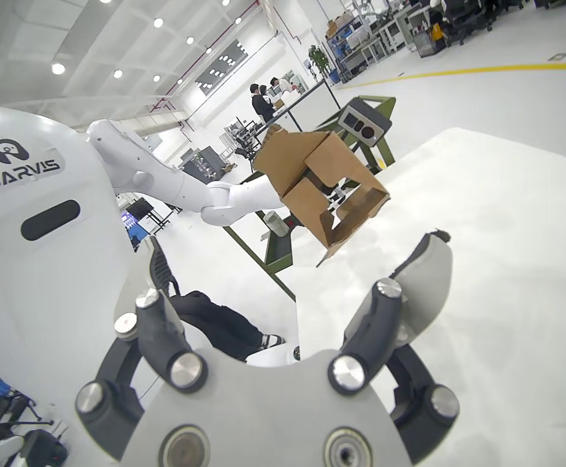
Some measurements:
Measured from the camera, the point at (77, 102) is 3.80 m away.
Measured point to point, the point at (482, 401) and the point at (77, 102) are 6.29 m apart.
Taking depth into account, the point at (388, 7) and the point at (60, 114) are 6.83 m apart.
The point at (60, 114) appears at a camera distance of 3.67 m.
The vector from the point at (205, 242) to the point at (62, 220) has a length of 2.97 m.
